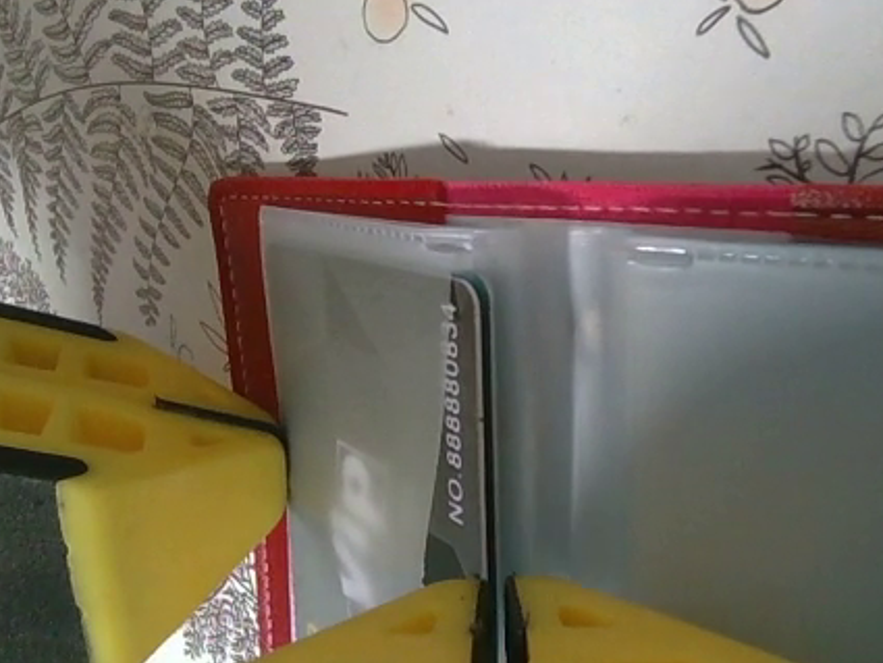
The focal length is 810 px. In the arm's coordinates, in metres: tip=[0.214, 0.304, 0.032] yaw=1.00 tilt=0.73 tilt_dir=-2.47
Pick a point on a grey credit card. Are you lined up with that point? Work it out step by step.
Grey credit card: at (451, 431)
Spot straight below the gripper: (569, 563)
Gap right in the image: about -0.015 m
Gap up in the image: about 0.016 m
Image right, in the arm's axes = (cos(yaw), sin(yaw)) = (cos(1.00), sin(1.00)) = (0.540, 0.841)
Image up, in the arm's axes = (-sin(yaw), cos(yaw)) = (-0.841, 0.540)
Move = gap right * image right + gap up * image up = -0.015 * (0.540, 0.841) + 0.016 * (-0.841, 0.540) = (-0.022, -0.004) m
Target = tip + move = (0.214, 0.304) + (-0.022, -0.004) = (0.192, 0.300) m
Length of the move = sqrt((-0.022)^2 + (-0.004)^2) = 0.022 m
Lined up (within 0.02 m)? 0.022 >= 0.02, so no
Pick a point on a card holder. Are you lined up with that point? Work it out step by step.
Card holder: at (242, 285)
Spot straight below the gripper: (569, 563)
Gap right in the image: about -0.066 m
Gap up in the image: about 0.029 m
Image right, in the arm's axes = (cos(yaw), sin(yaw)) = (cos(1.00), sin(1.00)) = (0.540, 0.841)
Image up, in the arm's axes = (-sin(yaw), cos(yaw)) = (-0.841, 0.540)
Move = gap right * image right + gap up * image up = -0.066 * (0.540, 0.841) + 0.029 * (-0.841, 0.540) = (-0.060, -0.040) m
Target = tip + move = (0.214, 0.304) + (-0.060, -0.040) = (0.154, 0.264) m
Length of the move = sqrt((-0.060)^2 + (-0.040)^2) = 0.072 m
Lined up (within 0.02 m)? 0.072 >= 0.02, so no
